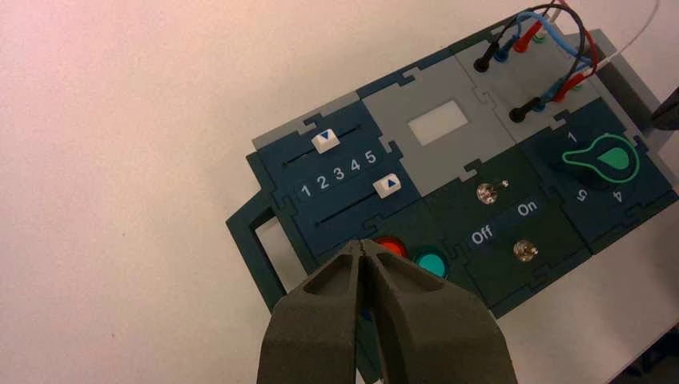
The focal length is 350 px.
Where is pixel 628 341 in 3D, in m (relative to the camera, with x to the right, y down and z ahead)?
(0.293, 0.148, 0.348)

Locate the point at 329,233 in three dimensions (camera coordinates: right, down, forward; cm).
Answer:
(-0.7, 3.0, 26.8)

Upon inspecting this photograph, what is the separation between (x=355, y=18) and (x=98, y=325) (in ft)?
1.397

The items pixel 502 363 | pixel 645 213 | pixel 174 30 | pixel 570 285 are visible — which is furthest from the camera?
pixel 174 30

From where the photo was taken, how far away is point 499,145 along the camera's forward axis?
0.969 feet

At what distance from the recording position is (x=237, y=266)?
0.340 m

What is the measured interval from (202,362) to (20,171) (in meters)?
0.268

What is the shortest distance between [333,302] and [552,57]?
0.345 meters

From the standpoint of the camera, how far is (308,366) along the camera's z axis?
0.229 feet

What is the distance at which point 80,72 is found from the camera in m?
0.378

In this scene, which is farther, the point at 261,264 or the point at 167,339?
the point at 167,339

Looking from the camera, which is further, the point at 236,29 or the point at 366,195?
the point at 236,29

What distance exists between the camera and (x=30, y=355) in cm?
31.0

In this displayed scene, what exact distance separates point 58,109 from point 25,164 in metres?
0.066

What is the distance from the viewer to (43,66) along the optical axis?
1.238 feet

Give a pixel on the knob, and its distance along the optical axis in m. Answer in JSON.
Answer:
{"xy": [612, 158], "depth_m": 0.275}

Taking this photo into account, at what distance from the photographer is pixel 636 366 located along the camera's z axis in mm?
353

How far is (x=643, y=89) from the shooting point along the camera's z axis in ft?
1.039
